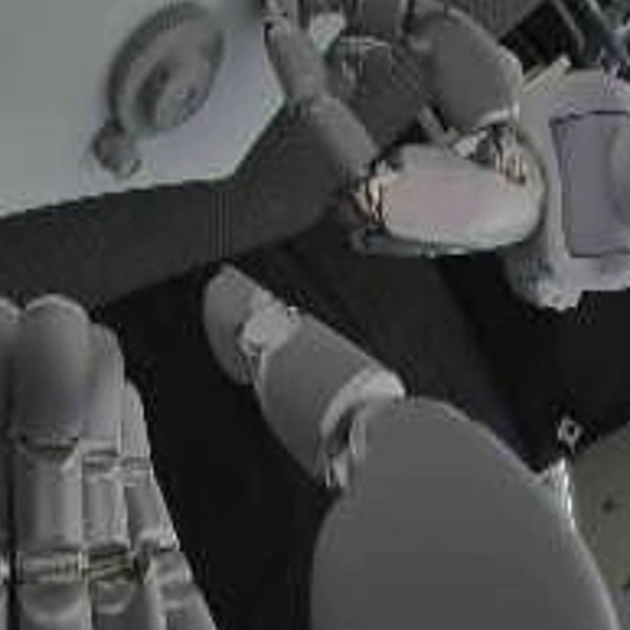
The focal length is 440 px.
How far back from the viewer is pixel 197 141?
0.927 ft

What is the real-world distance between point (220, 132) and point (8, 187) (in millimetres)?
158

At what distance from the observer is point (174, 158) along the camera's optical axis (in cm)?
27.5

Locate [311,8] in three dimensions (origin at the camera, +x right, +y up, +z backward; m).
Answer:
(0.002, 0.135, -0.227)

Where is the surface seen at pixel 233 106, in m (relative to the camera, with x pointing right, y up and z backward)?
(-0.050, 0.113, -0.284)

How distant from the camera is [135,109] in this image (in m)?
0.193

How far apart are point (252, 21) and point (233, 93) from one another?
5.1 cm

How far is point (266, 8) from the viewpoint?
0.713 feet

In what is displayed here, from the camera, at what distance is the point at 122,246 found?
31.8cm

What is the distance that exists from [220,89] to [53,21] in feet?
0.425

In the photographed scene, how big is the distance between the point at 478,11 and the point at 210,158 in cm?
33.7

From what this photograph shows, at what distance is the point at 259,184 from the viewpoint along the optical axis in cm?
44.9

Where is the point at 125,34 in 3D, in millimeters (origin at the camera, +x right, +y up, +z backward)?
(-74, 98, -165)

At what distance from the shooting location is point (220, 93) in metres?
0.257

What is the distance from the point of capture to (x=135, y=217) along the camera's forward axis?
304 mm

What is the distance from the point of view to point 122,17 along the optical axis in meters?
0.157
